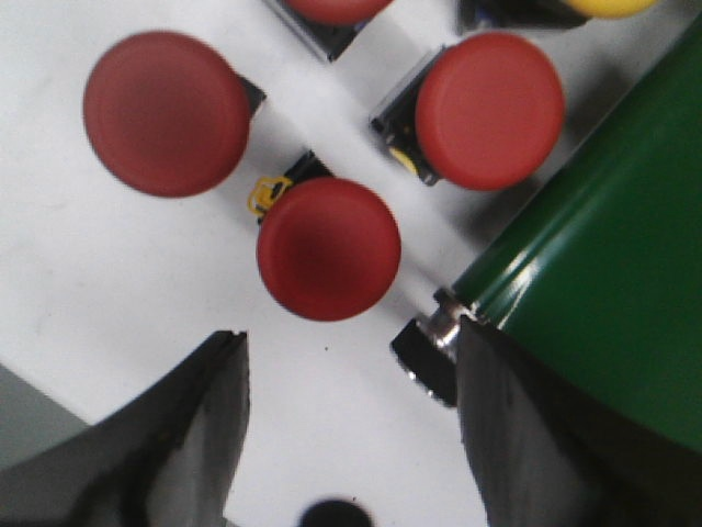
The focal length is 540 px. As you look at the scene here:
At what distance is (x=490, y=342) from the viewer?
0.111m

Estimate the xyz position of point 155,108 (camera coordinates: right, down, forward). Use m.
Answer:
(-0.046, -0.031, 0.127)

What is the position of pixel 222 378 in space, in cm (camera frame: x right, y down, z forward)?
(-2.4, 2.6, 9.9)

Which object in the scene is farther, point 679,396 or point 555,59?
point 555,59

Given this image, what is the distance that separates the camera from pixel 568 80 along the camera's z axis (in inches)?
8.29

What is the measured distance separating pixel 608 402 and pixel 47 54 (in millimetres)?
218

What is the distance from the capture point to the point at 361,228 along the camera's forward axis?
13.9 centimetres

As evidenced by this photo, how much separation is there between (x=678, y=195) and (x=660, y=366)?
52mm

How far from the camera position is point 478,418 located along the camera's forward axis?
108 millimetres

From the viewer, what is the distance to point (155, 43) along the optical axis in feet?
0.409

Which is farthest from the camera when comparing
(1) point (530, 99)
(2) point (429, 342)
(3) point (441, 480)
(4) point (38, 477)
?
(3) point (441, 480)

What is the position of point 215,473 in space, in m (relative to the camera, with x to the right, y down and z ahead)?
(-0.023, 0.040, 0.093)

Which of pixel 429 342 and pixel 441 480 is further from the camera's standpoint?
pixel 441 480

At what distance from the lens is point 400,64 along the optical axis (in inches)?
8.01

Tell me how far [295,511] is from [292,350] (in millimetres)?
76

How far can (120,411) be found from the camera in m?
0.082

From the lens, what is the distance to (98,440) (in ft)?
0.239

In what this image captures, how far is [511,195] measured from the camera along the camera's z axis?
0.219 metres

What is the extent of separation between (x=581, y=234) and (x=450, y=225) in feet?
0.234

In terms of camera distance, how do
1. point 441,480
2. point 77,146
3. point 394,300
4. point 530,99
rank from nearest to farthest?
1. point 530,99
2. point 77,146
3. point 394,300
4. point 441,480

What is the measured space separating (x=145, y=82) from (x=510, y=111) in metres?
0.089

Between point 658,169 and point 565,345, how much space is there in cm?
5.6

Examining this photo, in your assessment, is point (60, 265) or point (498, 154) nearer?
point (498, 154)
